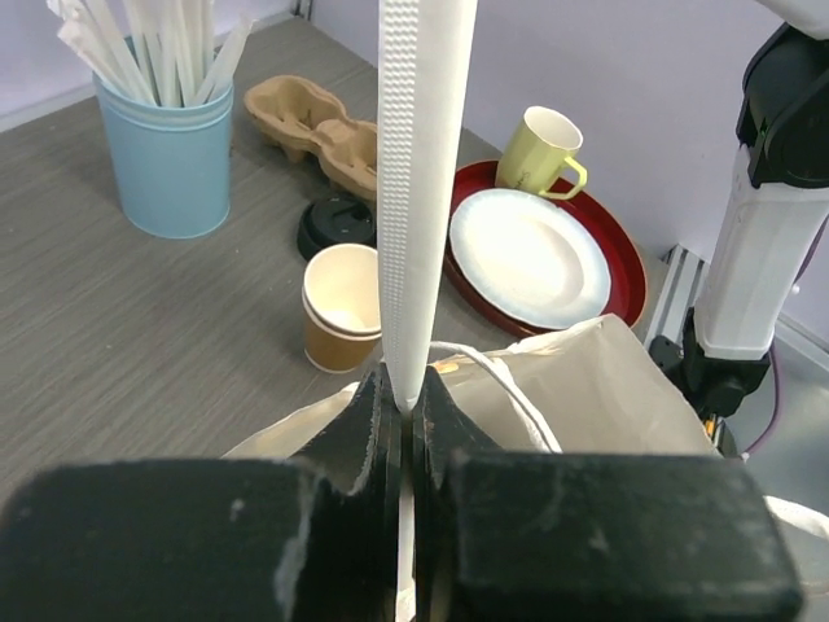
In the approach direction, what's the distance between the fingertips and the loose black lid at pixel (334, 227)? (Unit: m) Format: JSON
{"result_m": 0.332}
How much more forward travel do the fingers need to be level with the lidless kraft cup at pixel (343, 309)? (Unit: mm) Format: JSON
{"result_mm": 186}
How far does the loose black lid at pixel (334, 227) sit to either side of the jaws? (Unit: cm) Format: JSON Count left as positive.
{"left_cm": 7.9}
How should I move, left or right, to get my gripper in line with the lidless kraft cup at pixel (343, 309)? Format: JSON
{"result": "left"}
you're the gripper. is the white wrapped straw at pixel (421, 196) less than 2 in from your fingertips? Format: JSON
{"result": false}
